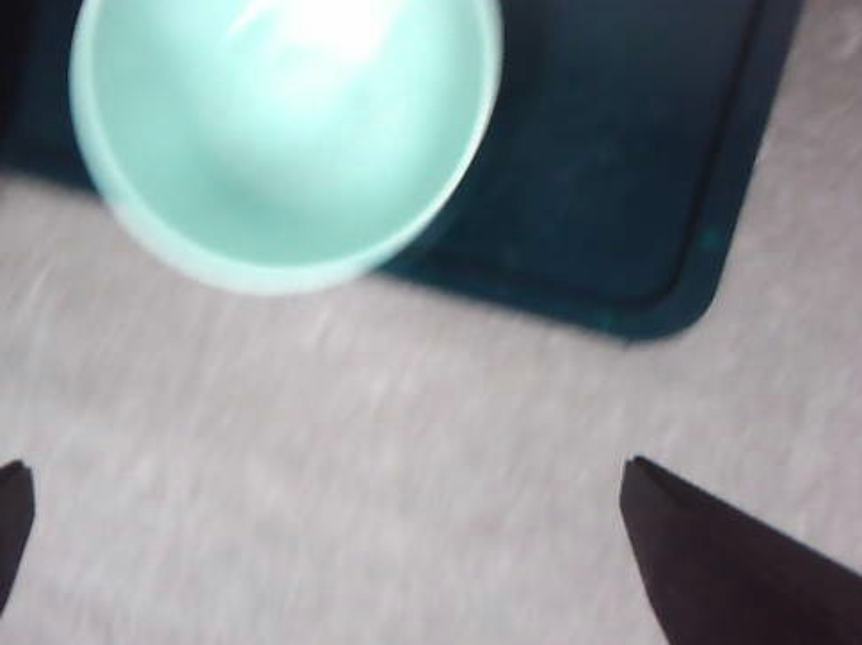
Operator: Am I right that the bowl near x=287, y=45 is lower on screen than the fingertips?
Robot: Nope.
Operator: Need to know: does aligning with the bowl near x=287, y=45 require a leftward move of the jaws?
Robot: Yep.
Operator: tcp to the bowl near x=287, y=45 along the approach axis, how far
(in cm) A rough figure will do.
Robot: 18 cm or so.
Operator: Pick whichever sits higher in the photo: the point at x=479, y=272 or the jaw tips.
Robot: In the photo, the point at x=479, y=272 appears higher than the jaw tips.
